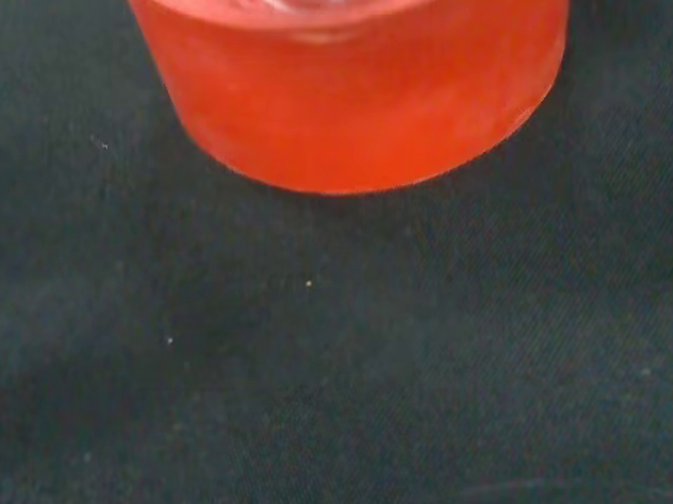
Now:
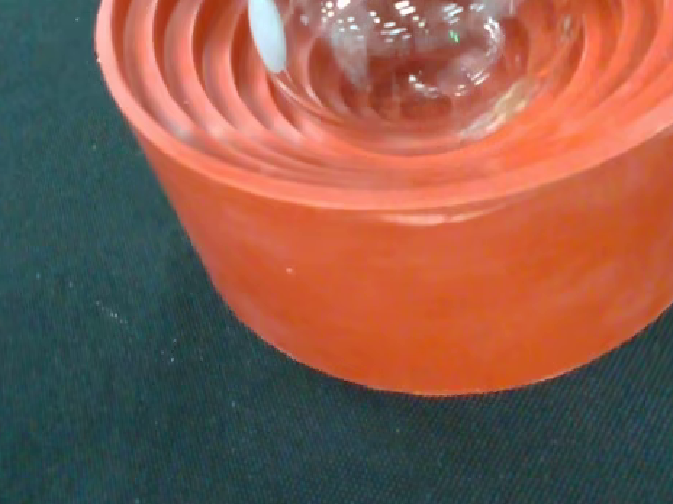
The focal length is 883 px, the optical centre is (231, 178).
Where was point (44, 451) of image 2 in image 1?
[50, 235]
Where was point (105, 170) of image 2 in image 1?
[99, 45]
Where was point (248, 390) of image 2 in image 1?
[204, 194]
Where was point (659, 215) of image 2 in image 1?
[487, 47]
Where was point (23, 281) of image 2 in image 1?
[34, 124]
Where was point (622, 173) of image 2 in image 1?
[453, 6]
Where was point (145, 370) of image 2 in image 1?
[128, 182]
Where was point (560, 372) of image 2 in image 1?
[427, 176]
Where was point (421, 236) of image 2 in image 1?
[319, 48]
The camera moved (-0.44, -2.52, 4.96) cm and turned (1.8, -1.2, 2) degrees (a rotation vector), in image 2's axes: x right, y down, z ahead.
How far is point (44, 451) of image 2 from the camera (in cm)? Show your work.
In image 1: (50, 235)
Lens distortion: small
With the camera's turn undone = (50, 235) rotated by (-1.8, 1.2, -2) degrees = (71, 269)
Shift in y = 269 - 451 = -182 px
Pixels from centre = 269 - 178 = 91 px
Depth = (focal length × move down - pixels from centre × move ahead) / shift = (883 × (-2.52) - 91 × 4.96) / (-182) = (-2225.16 - 451.36) / (-182) = -2676.52 / (-182) = 14.7 cm
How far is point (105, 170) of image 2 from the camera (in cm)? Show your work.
In image 1: (99, 45)
Lens distortion: small
With the camera's turn undone = (99, 45) rotated by (-1.8, 1.2, -2) degrees = (114, 78)
Shift in y = 78 - 170 = -92 px
Pixels from centre = 78 - 178 = -100 px
Depth = (focal length × move down - pixels from centre × move ahead) / shift = (883 × (-2.52) - (-100) × 4.96) / (-92) = (-2225.16 - (-496)) / (-92) = -1729.16 / (-92) = 18.8 cm
